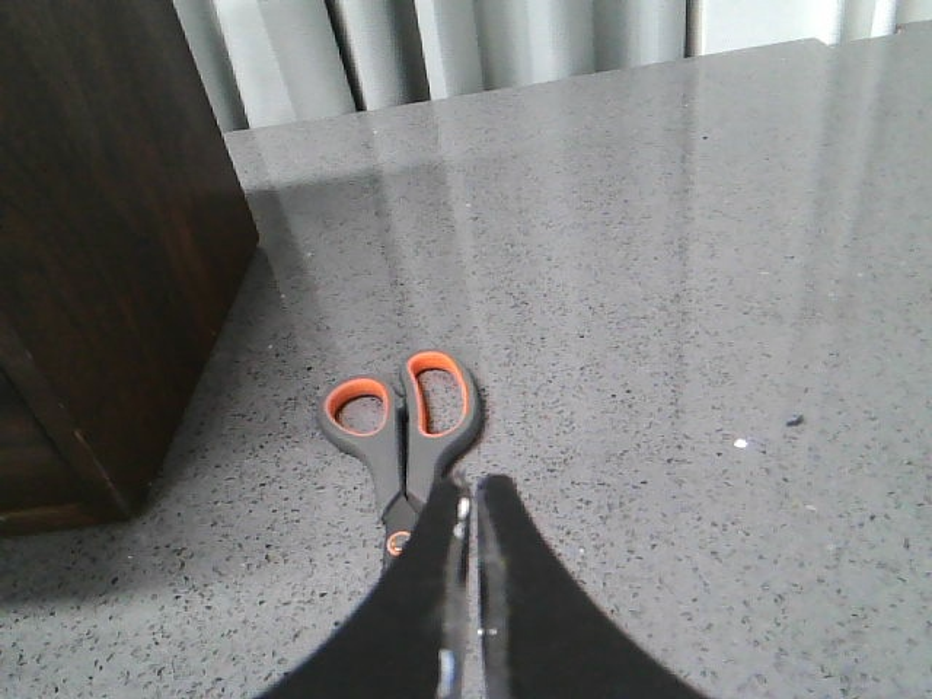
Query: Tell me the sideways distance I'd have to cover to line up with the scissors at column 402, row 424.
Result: 0.030m left
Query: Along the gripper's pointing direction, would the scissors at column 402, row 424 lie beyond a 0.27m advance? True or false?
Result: False
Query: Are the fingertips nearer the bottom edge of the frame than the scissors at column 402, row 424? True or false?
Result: True
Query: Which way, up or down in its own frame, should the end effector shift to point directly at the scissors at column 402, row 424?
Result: Down
